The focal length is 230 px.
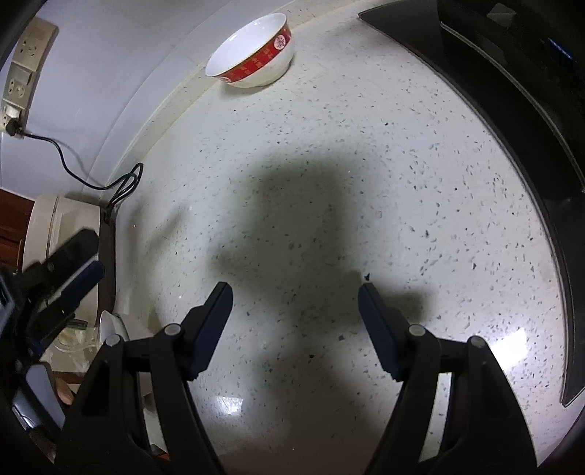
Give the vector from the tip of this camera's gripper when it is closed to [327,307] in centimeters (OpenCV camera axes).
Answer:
(1.9, 0.9, 0.3)

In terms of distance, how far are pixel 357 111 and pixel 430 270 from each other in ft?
0.40

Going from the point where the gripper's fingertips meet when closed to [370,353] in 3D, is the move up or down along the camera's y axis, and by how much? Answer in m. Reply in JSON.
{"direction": "down", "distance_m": 0.034}

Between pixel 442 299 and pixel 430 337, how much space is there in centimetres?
4.7

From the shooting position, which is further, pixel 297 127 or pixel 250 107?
pixel 250 107

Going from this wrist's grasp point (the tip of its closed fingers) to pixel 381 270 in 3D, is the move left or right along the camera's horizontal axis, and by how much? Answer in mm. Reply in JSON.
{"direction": "right", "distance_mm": 49}

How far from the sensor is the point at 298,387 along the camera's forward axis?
129 mm

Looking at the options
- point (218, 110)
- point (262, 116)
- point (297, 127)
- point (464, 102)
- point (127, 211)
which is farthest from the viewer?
point (127, 211)

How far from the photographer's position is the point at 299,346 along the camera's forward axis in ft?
0.44

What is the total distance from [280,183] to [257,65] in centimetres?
11.2

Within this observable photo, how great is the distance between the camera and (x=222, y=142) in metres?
0.22

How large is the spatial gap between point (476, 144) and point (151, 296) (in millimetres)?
352

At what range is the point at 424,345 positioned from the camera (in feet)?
0.20

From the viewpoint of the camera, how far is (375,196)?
0.13m

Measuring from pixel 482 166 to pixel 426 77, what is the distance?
0.09 metres

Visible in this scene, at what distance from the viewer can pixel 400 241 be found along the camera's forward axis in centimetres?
11.9

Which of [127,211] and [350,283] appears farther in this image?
[127,211]

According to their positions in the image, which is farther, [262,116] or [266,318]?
[262,116]

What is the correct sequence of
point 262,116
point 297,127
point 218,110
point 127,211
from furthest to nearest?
point 127,211
point 218,110
point 262,116
point 297,127

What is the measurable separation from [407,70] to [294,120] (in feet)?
0.35

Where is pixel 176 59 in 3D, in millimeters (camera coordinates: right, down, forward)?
(-165, -241, 212)

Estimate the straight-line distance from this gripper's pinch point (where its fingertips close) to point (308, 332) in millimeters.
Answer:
29

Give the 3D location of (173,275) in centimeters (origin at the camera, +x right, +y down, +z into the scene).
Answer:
(-13.0, 4.6, 21.5)

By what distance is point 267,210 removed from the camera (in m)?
0.17

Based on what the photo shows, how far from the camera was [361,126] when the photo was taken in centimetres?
14.4

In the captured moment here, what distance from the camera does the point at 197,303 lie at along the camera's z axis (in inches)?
7.39

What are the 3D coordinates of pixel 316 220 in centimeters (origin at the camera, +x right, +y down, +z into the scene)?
(1.4, -0.8, 14.8)
